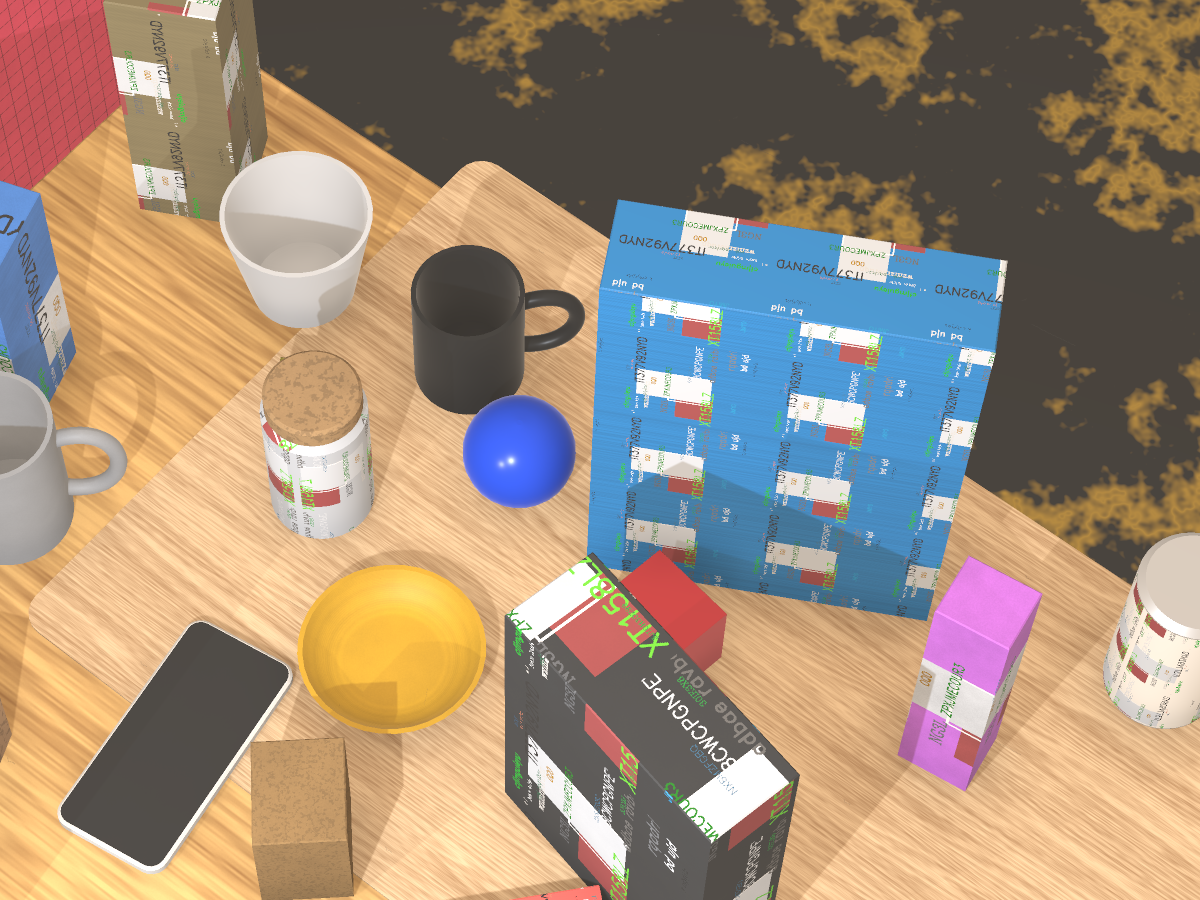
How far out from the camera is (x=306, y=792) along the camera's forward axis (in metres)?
1.660

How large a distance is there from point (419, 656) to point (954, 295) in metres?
0.408

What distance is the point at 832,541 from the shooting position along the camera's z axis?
174.9 centimetres

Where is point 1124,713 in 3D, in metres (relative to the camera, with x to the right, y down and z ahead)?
(0.301, 0.151, 1.779)

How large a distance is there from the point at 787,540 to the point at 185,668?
1.153 feet

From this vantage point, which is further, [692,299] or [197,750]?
[197,750]

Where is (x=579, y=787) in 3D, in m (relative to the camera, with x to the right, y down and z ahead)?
(-0.011, 0.177, 1.626)

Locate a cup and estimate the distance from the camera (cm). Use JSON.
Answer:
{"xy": [298, 234], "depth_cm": 192.4}

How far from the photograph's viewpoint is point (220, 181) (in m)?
1.901

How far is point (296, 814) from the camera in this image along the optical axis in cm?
165.4

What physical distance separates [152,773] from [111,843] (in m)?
0.047

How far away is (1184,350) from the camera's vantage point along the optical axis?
8.699 ft

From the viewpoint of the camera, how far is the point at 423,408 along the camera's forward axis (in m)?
1.875

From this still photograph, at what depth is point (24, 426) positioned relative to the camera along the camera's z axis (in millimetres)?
1812

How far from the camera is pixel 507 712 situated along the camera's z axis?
165.5 centimetres

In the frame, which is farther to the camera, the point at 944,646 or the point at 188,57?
the point at 188,57

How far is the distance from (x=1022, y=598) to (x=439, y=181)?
3.943 feet

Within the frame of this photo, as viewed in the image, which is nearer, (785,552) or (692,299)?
(692,299)
